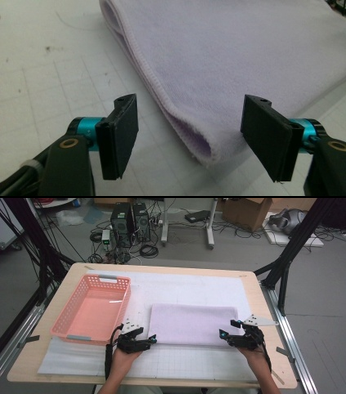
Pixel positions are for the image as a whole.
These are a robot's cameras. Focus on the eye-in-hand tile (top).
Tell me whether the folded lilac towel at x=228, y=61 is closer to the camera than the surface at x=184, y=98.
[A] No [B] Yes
A
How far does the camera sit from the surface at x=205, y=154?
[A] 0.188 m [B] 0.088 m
B
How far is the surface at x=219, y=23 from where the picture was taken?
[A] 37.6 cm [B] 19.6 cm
B
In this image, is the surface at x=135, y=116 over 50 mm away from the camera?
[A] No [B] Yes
B
